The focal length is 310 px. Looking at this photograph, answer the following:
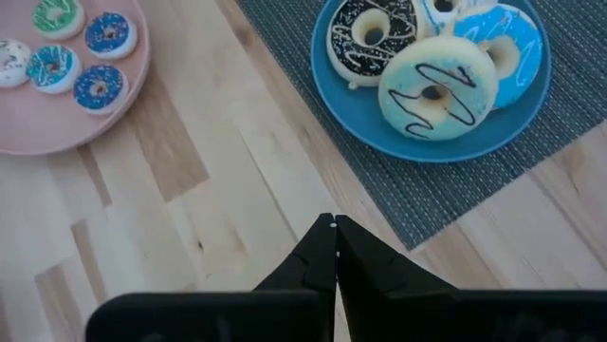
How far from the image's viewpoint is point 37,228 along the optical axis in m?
0.282

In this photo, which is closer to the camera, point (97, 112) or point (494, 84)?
point (494, 84)

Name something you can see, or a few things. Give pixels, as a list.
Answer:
- pale squiggle-iced donut (436, 87)

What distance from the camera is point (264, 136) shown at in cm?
28.8

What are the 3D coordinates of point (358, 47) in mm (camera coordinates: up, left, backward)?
(105, -45, -257)

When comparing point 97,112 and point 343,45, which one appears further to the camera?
point 97,112

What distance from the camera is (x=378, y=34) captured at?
260mm

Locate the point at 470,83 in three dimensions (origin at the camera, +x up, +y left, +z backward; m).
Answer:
(0.061, -0.113, -0.208)

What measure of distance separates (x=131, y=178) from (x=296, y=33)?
8.39 inches

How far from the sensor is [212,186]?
280mm

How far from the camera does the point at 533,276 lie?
0.244m

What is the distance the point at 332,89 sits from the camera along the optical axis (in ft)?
0.899

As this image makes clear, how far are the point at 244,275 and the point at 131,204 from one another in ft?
0.408

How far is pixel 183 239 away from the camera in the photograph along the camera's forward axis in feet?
0.887

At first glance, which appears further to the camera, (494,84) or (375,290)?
(494,84)

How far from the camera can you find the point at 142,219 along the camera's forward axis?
0.277 m

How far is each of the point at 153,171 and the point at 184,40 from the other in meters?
0.141

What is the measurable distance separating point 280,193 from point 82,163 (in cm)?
19.6
